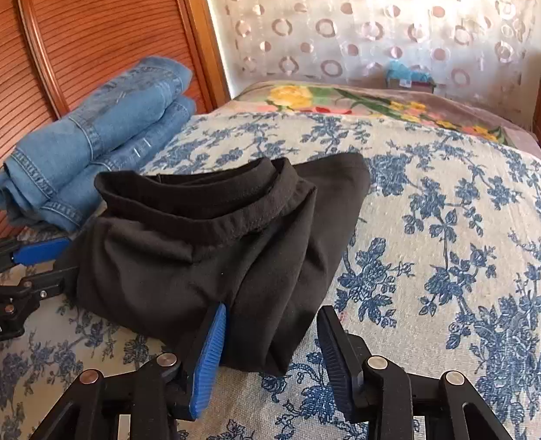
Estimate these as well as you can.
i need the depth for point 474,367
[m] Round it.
That's 0.09 m.
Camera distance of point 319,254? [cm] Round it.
13 cm.
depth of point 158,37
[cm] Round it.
It's about 84 cm away.
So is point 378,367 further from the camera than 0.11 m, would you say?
No.
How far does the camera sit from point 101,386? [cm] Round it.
The camera is 6 cm from point 101,386.
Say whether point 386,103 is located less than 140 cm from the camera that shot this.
Yes.
